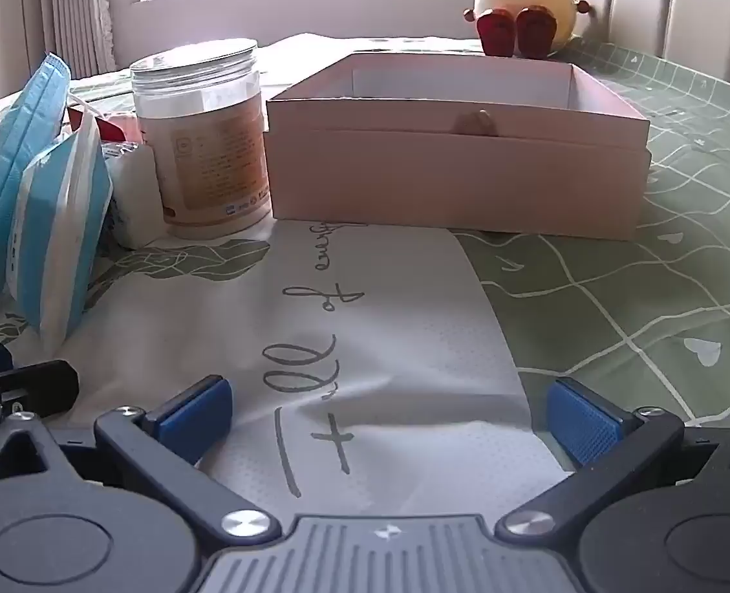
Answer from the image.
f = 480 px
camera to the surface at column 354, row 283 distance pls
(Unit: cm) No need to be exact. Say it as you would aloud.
Twenty centimetres.
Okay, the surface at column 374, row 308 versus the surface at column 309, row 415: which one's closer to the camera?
The surface at column 309, row 415.
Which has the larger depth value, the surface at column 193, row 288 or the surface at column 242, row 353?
The surface at column 193, row 288.
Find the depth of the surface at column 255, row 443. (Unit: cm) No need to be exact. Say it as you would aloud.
Thirteen centimetres.
